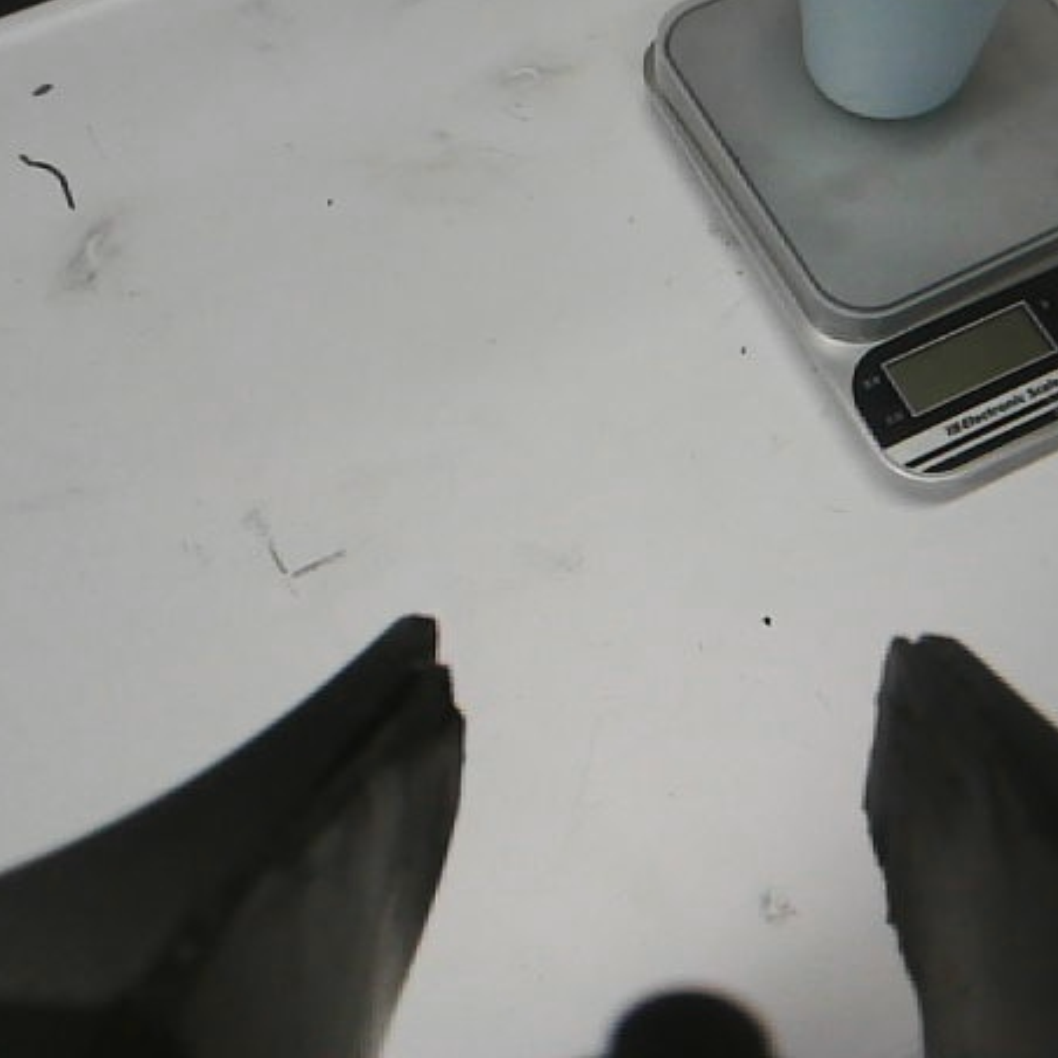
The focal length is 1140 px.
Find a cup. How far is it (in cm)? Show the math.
Location: (900, 10)
Edge pixels: (804, 26), (991, 26)
Apparent size = 991 - 804 = 187 px
Actual size: about 5.8 cm
Depth = focal length * actual size / apparent size = 1140 * 5.8 / 187 = 35.4 cm
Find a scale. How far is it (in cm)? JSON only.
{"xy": [998, 268], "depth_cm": 37.1}
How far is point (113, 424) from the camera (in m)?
0.387
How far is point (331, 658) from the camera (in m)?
0.352
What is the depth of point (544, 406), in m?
0.388
